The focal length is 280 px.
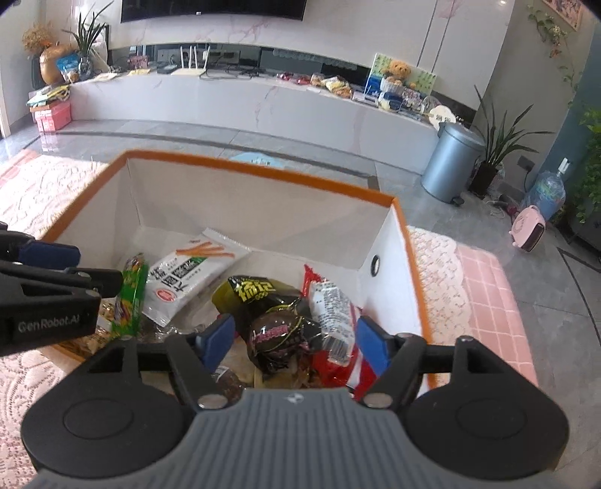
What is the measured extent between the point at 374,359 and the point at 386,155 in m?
1.59

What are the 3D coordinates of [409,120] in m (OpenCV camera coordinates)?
(0.608, -0.708, 1.309)

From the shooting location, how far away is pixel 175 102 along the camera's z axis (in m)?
1.38

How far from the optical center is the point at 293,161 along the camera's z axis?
1351mm

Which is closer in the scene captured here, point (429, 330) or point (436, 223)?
point (429, 330)

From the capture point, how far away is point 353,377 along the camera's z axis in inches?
7.62

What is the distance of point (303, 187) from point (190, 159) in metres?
0.12

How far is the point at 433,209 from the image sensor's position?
4.272 ft

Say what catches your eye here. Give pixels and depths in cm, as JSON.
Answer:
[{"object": "dark green-yellow packet", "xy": [255, 292], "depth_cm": 22.7}, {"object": "orange-rimmed white box", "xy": [263, 169], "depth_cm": 26.0}, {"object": "green snack stick", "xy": [130, 301], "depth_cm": 19.4}, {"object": "red packet", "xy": [334, 320], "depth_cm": 21.6}, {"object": "grey bin", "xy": [451, 162], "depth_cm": 124.2}, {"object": "dark round-wrapped snack", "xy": [278, 335], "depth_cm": 19.1}]

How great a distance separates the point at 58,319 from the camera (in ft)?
0.27

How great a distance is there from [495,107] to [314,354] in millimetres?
2026

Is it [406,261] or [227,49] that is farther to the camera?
[227,49]

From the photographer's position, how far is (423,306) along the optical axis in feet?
0.59

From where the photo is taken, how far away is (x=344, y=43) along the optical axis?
4.158 ft

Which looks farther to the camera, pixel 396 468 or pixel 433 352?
pixel 433 352

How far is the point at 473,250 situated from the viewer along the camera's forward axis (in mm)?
434

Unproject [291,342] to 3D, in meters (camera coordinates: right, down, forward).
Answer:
(-0.004, 0.062, 0.188)

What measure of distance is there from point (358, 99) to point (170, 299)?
4.942 ft
